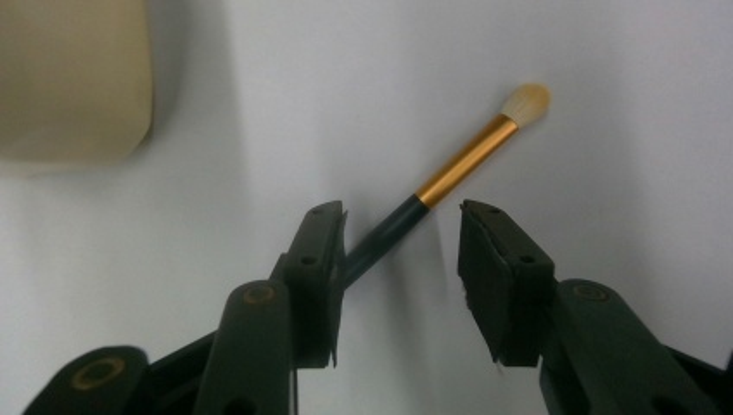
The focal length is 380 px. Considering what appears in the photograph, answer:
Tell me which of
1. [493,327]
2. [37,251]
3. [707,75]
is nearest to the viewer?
[493,327]

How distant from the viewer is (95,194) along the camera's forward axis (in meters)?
0.127

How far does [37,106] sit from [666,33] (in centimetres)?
16.4

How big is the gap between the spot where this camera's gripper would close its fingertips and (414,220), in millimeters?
6

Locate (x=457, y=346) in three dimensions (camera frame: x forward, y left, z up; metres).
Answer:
(0.117, -0.029, -0.044)

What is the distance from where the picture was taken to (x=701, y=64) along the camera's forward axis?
0.353 ft

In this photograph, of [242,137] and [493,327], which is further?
[242,137]

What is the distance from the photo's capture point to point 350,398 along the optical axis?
0.121 meters

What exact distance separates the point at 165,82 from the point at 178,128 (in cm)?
1.6

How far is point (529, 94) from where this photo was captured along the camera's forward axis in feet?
0.362

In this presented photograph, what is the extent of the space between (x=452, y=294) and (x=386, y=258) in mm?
23

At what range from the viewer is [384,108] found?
117 millimetres

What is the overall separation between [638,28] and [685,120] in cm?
3.0

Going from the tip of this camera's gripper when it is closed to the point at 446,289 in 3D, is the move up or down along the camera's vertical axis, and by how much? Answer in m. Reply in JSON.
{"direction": "down", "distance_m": 0.019}

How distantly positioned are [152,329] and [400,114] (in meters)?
0.110

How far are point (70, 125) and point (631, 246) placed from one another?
15.7 centimetres

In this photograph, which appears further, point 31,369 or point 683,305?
point 31,369

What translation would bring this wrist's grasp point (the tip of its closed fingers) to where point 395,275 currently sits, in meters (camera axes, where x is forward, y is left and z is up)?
(0.006, 0.001, -0.015)

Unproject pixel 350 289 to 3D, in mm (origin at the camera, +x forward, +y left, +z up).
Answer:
(120, 5, -27)

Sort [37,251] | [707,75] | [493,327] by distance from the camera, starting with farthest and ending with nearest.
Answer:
[37,251] → [707,75] → [493,327]

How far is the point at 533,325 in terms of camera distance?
71 millimetres

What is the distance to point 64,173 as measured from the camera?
0.420 ft

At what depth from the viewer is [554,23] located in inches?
4.36

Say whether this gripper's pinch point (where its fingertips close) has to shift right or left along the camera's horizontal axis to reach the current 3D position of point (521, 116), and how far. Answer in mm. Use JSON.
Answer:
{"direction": "right", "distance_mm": 35}

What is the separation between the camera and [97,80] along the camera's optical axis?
90 mm

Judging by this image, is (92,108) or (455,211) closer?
(92,108)

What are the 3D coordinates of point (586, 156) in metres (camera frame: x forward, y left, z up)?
(0.111, -0.066, 0.015)
